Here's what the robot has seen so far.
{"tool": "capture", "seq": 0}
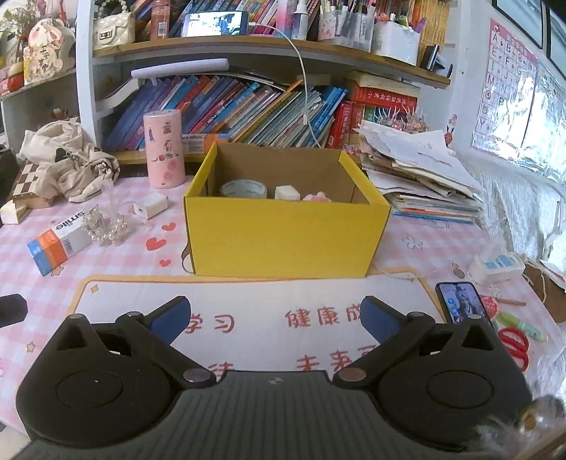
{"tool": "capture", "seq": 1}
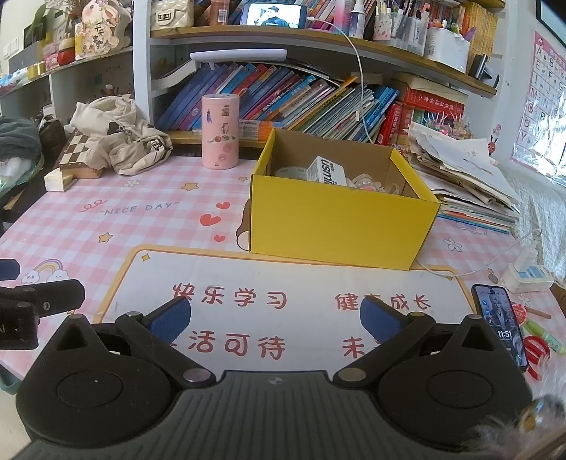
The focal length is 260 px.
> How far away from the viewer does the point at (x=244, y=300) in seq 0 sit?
around 316 millimeters
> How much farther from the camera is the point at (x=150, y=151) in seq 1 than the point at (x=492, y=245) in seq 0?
237 millimeters
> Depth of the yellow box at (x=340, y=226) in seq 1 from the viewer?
around 320 millimeters
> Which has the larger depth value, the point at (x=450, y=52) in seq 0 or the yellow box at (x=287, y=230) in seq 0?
the point at (x=450, y=52) in seq 0
